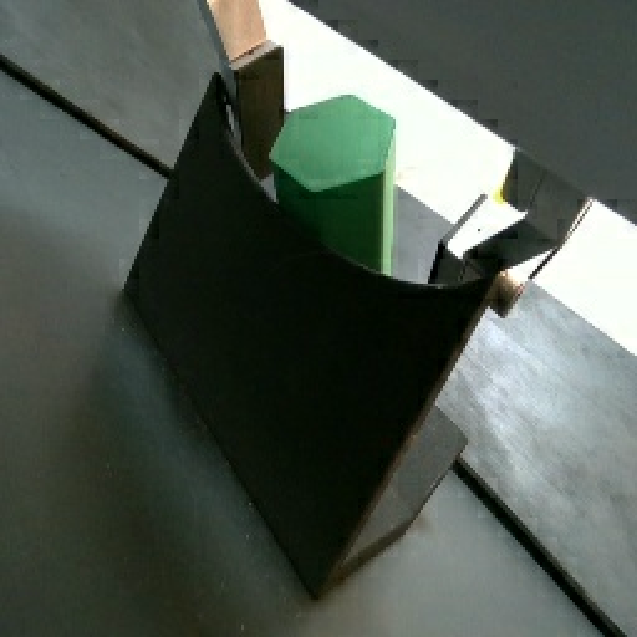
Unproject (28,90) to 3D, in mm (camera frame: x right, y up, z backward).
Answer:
(-228, 140, -312)

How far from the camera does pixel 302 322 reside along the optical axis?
0.370 ft

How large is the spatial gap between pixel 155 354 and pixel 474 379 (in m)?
0.279

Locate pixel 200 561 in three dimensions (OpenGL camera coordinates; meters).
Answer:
(-0.024, -0.040, -0.085)

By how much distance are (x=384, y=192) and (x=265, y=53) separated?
60 millimetres

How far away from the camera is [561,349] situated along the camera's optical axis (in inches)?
14.03

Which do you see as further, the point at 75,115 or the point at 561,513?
the point at 75,115

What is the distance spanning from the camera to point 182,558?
82 mm

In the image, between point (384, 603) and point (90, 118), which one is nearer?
point (384, 603)

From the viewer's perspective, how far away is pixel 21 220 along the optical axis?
0.478ft

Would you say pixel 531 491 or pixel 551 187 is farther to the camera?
pixel 531 491

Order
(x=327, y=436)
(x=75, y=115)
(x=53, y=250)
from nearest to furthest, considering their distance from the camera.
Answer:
1. (x=327, y=436)
2. (x=53, y=250)
3. (x=75, y=115)

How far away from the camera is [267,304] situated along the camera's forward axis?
0.120m

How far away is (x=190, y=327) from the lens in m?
0.137

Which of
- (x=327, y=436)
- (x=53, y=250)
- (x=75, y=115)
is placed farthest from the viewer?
(x=75, y=115)

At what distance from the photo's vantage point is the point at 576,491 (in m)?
0.283

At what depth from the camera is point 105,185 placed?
0.254 metres

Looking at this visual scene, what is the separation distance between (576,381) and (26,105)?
0.463 metres

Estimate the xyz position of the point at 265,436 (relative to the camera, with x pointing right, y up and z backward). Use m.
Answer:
(-0.013, -0.025, -0.115)

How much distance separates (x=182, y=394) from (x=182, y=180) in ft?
0.203

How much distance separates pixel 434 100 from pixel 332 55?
21.6cm

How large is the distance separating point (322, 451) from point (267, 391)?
0.073 ft

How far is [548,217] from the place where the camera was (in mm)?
86
